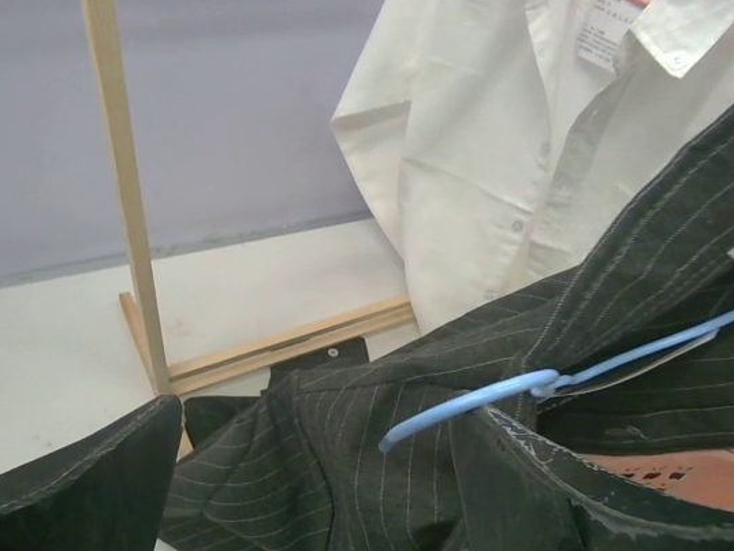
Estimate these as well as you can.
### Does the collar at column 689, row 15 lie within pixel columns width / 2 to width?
yes

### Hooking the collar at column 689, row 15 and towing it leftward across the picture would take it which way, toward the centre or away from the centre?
toward the centre

